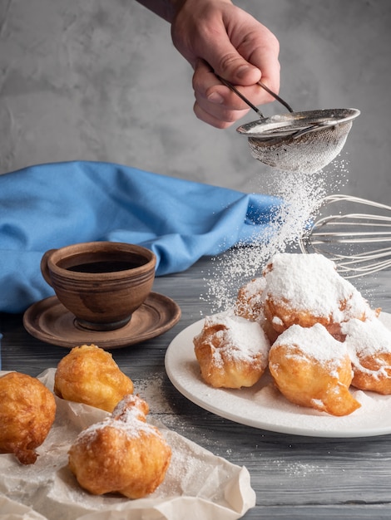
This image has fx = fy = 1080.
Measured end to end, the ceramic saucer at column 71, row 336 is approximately 135 millimeters.
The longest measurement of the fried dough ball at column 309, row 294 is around 88 millimeters.
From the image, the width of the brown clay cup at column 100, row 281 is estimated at 93 millimeters.
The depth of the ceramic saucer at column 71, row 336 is 936 millimeters.
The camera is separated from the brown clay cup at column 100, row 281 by 904 millimeters.
